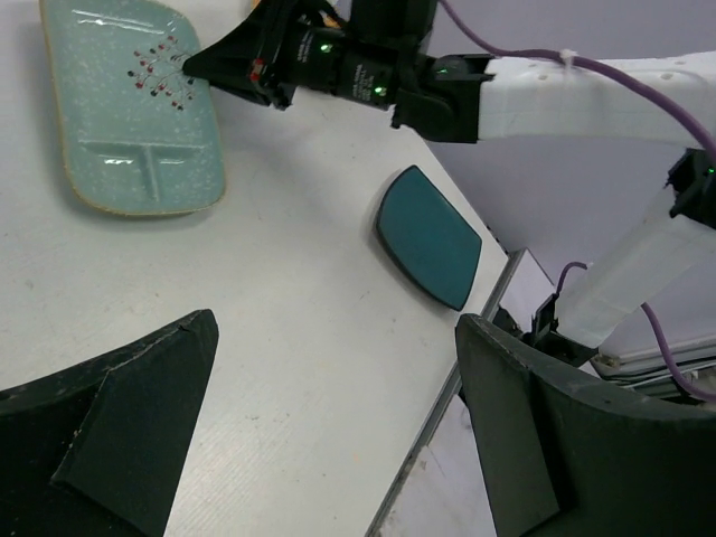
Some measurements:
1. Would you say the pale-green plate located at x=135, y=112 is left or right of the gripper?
left
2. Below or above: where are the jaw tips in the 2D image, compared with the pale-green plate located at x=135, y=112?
below
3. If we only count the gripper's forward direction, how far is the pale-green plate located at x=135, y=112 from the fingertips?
0.28 meters
